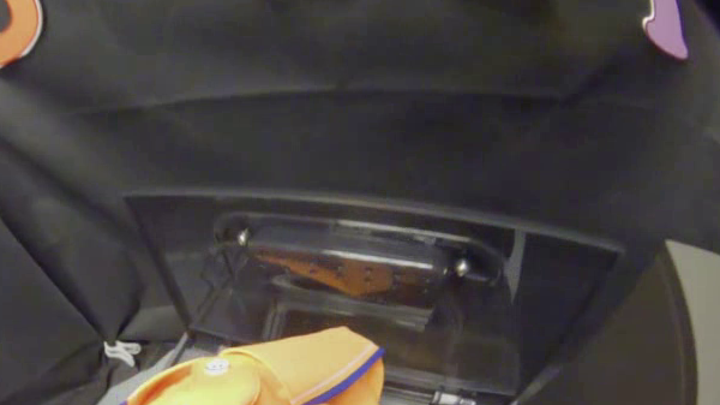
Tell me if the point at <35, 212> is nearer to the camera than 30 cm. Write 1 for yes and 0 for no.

0

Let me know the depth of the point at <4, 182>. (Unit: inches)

22.9 in.

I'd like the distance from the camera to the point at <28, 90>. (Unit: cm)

The point at <28, 90> sits about 47.5 cm away.

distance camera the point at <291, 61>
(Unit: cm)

It's 47.6 cm away.

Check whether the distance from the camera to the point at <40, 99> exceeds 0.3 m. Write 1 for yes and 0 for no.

1

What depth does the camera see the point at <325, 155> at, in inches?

Depth: 23.0 in.

